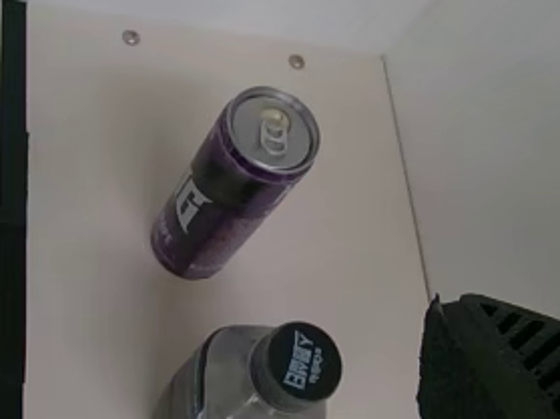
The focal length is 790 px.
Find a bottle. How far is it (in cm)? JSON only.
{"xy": [235, 409], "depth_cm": 38.1}
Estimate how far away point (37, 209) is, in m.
0.528
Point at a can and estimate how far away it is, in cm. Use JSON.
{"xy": [231, 185], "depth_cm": 43.2}
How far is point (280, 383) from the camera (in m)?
0.354
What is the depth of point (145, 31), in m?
0.615
